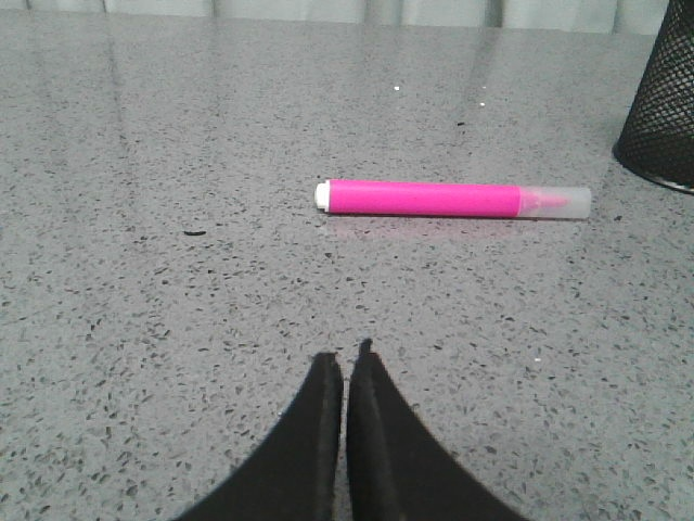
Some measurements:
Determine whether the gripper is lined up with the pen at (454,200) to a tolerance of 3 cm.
No

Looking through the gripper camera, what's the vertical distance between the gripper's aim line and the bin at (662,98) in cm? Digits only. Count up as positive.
4.0

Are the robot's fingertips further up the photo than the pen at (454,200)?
No

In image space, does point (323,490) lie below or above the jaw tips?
Below

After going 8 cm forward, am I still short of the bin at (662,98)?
Yes

